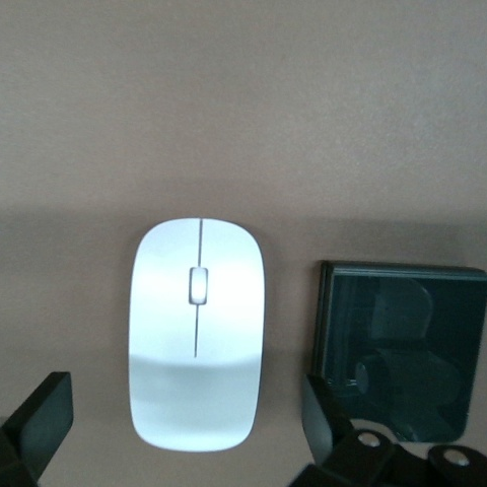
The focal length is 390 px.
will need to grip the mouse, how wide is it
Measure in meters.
0.06 m
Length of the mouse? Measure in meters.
0.10 m
